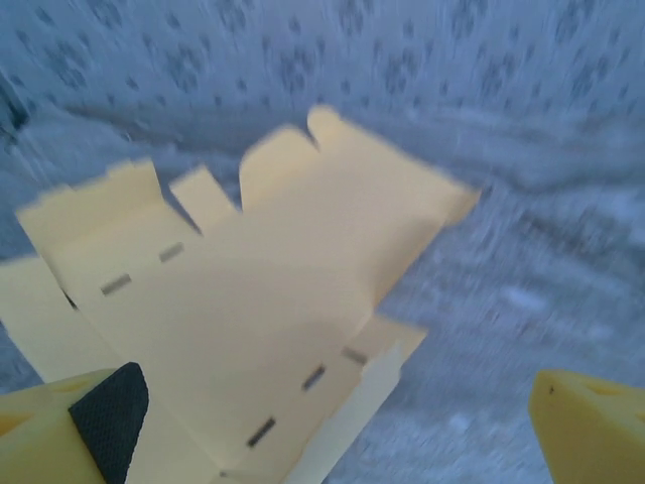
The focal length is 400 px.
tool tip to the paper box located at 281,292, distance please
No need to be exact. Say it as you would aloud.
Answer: Eight inches
